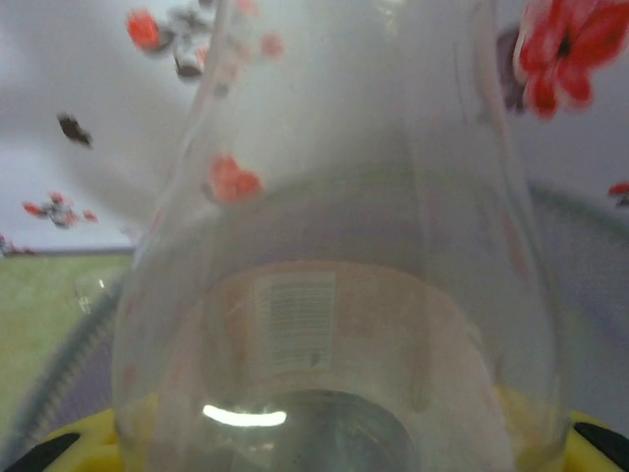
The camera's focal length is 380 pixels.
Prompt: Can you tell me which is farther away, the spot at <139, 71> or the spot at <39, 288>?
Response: spot at <39, 288>

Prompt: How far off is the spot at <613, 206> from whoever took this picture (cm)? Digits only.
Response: 37.7

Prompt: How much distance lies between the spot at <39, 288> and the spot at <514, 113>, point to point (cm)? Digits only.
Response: 71.5

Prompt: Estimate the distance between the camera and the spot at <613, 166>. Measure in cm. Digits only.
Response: 33.8

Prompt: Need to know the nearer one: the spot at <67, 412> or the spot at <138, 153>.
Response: spot at <67, 412>

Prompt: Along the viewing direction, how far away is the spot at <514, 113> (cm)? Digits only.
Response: 30.9

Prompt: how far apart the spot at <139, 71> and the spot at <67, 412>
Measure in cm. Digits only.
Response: 28.4

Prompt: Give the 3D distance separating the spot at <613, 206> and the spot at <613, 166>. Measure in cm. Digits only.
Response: 5.9

